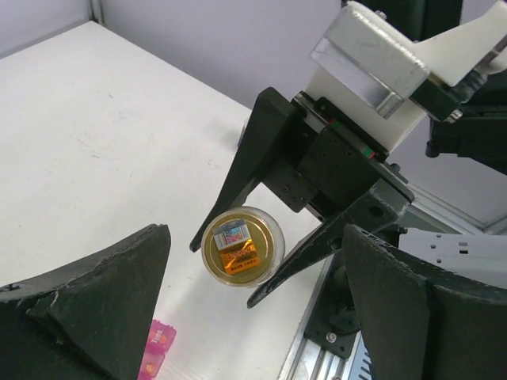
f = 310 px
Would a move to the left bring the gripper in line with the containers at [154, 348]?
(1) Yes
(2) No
(1)
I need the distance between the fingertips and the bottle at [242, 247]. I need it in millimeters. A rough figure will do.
16 millimeters.
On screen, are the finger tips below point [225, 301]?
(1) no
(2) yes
(1)
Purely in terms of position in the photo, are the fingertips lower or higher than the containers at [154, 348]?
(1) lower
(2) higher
(2)
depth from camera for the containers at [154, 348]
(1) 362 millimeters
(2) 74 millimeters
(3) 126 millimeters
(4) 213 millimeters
(1)
